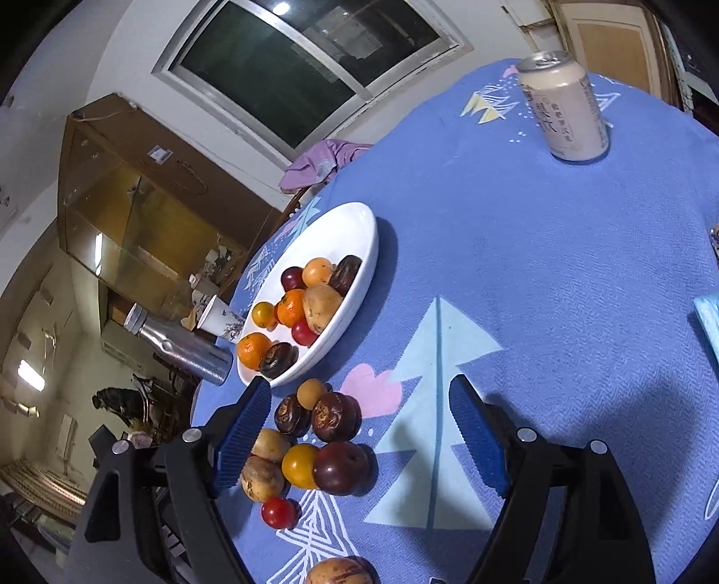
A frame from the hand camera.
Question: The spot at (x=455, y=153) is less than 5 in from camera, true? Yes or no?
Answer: no

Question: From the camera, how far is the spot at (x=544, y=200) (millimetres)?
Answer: 172 mm

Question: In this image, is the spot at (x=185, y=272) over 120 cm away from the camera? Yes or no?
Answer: yes

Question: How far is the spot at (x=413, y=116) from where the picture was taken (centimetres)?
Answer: 45.5 cm

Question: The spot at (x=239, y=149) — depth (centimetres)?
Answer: 121.6 cm

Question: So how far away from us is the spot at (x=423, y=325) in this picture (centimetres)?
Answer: 20.3 cm

